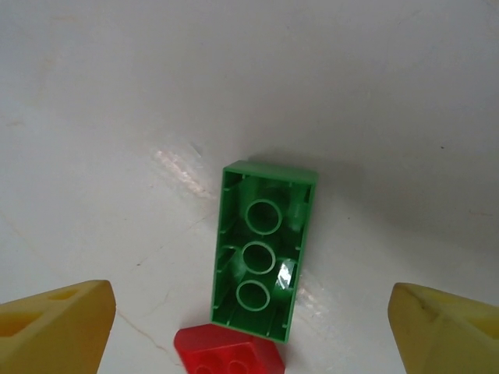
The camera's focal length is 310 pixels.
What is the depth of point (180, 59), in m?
0.124
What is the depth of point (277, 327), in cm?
11.7
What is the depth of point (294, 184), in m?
0.107
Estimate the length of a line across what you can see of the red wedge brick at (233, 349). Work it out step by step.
Physical span ≈ 4.7 cm
Edges: (175, 349), (277, 349)
Apparent span = 277 − 175 = 102 px
